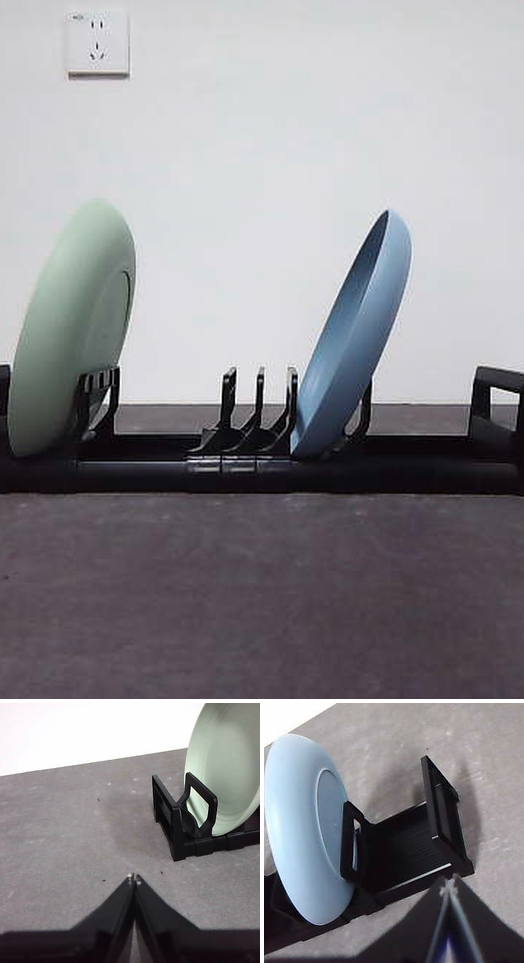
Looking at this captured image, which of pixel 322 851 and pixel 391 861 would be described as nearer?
pixel 322 851

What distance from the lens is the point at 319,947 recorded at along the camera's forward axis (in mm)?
463

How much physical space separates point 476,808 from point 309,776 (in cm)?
19.0

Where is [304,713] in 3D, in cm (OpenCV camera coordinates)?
(-18.9, -25.6, 82.0)

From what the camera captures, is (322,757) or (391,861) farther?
(391,861)

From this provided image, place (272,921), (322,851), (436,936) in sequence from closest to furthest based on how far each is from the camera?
(436,936), (322,851), (272,921)

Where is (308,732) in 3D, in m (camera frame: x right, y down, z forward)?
(-0.172, -0.207, 0.791)

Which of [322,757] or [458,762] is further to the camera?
[458,762]

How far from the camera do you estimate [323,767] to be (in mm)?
391

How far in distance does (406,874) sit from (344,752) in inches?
12.52

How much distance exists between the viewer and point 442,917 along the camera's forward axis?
10.5cm

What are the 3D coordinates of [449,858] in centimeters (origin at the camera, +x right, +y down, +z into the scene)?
(5.5, 2.6, 36.8)

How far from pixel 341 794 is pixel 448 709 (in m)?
0.235

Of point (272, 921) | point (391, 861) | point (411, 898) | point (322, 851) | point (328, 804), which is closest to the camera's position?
point (322, 851)

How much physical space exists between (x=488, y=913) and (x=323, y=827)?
0.922 ft

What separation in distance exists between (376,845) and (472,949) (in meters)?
0.402

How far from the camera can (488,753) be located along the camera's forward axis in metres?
0.462

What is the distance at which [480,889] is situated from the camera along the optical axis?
37.2 cm

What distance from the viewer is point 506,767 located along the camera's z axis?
432 millimetres

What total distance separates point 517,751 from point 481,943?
0.395m

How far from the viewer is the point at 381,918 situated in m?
0.430

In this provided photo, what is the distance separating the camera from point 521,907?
33.7cm

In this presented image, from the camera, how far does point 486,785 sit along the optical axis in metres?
0.437
